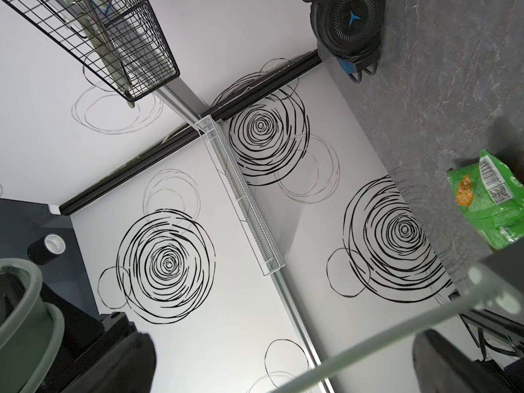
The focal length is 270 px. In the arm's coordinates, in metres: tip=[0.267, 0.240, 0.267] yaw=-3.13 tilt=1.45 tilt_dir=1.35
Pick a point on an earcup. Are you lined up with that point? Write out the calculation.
Earcup: pixel (347, 8)
Spot straight below the gripper: right of the image
Offset right in the image ≈ -0.149 m
Offset up in the image ≈ -0.321 m
Image right, in the arm's axes = (cos(yaw), sin(yaw)) = (cos(-3.13), sin(-3.13)) = (-1.000, -0.012)
Image up, in the arm's axes = (-sin(yaw), cos(yaw)) = (0.012, -1.000)
Move = offset right · image right + offset up · image up = -0.149 · (-1.000, -0.012) + (-0.321) · (0.012, -1.000) = (0.145, 0.323) m
New position = tip + move = (0.267, 0.240) + (0.145, 0.323) = (0.412, 0.563) m
Distance to move = √(0.145² + 0.323²) = 0.354 m
Lined up (within 0.02 m)? 0.354 ≥ 0.02, so no
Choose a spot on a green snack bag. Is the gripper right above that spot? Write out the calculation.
Green snack bag: pixel (500, 209)
Spot straight below the gripper: right of the image
Offset right in the image ≈ 0.119 m (measured in the arm's xy plane; from this camera angle, the point appears left of the landing spot)
Offset up in the image ≈ -0.197 m
Image right, in the arm's axes = (cos(yaw), sin(yaw)) = (cos(-3.13), sin(-3.13)) = (-1.000, -0.012)
Image up, in the arm's axes = (-sin(yaw), cos(yaw)) = (0.012, -1.000)
Move = offset right · image right + offset up · image up = 0.119 · (-1.000, -0.012) + (-0.197) · (0.012, -1.000) = (-0.121, 0.196) m
New position = tip + move = (0.267, 0.240) + (-0.121, 0.196) = (0.146, 0.436) m
Distance to move = √((-0.121)² + 0.196²) = 0.230 m
Lined up (within 0.02 m)? 0.230 ≥ 0.02, so no
